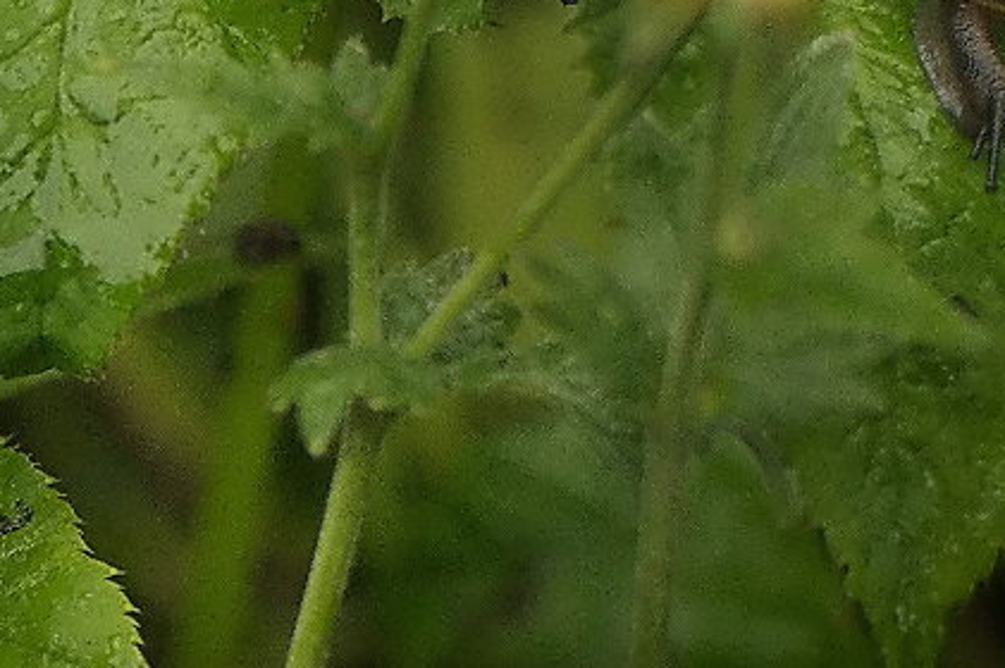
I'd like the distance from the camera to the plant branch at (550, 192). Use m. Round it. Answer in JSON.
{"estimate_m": 0.24}
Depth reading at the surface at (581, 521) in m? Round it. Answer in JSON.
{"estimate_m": 0.37}
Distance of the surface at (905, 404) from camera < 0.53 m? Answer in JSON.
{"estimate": true}
